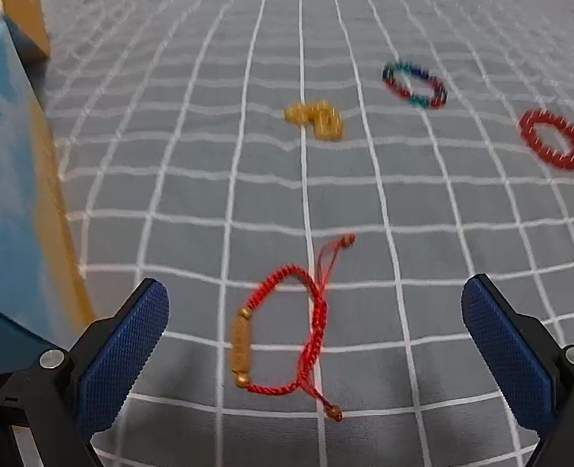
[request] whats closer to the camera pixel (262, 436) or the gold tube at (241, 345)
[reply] The nearer one is pixel (262, 436).
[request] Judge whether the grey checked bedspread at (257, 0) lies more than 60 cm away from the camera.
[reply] no
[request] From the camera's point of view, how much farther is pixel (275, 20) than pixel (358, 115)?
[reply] It's 10.3 cm deeper.
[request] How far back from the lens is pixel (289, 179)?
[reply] It's about 24.2 cm away.
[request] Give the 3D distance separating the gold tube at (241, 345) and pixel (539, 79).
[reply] 40.0 cm
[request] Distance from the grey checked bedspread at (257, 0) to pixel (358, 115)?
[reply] I get 28.2 cm.
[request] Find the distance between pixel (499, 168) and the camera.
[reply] I'd say 24.1 cm.
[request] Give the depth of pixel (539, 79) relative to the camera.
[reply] Pixel (539, 79) sits about 31.1 cm away.
